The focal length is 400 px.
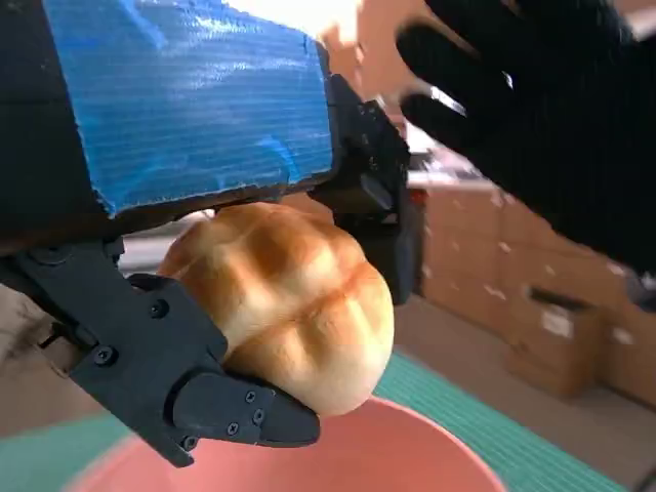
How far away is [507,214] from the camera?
7.163 feet

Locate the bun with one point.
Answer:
(293, 309)

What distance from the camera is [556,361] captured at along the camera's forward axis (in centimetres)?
167.6

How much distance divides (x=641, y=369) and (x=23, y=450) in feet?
6.611

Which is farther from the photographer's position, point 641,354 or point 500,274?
point 500,274

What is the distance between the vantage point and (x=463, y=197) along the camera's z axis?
2.489 metres

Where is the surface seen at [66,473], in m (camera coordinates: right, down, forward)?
(-0.206, 0.178, 0.315)

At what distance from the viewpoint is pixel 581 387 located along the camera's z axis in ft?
5.610

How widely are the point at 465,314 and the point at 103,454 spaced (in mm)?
2420

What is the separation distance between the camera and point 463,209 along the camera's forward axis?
8.173ft

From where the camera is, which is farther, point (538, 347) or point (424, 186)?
point (424, 186)

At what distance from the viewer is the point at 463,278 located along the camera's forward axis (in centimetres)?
250.8

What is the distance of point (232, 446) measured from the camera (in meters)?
0.249

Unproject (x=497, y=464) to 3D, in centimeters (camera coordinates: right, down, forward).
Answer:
(13.9, 17.6, 32.4)

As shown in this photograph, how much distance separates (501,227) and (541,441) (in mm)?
2047

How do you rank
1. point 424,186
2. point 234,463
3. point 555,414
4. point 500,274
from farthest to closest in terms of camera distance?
point 424,186
point 500,274
point 555,414
point 234,463

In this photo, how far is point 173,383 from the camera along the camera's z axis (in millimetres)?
91

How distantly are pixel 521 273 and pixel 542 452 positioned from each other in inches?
77.39
